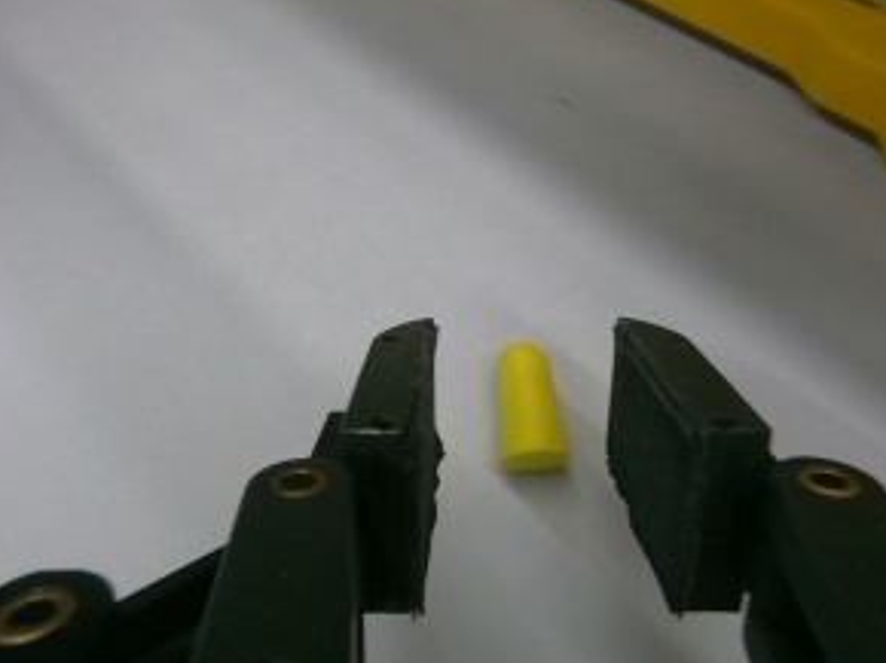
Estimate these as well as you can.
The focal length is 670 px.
Prompt: the small yellow foam plug at (530, 407), width
(in centimeters) Round it. Digits only.
Response: 1

